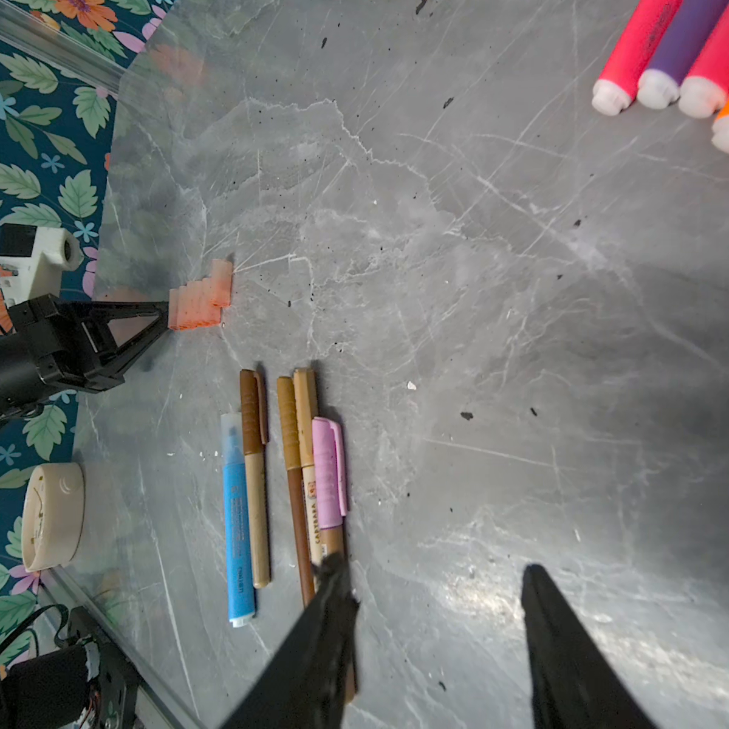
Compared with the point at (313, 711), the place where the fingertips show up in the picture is higher.
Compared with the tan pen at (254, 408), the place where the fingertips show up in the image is lower.
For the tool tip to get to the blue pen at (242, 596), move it 4.8 in left, 6.5 in down and 4.4 in forward.
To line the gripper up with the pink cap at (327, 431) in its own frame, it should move 2.3 in left and 2.2 in down.
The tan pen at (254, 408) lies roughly 9.0 in from the fingertips.
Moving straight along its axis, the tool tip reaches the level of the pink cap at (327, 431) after 5.2 in.
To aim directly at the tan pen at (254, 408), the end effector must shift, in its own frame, down.
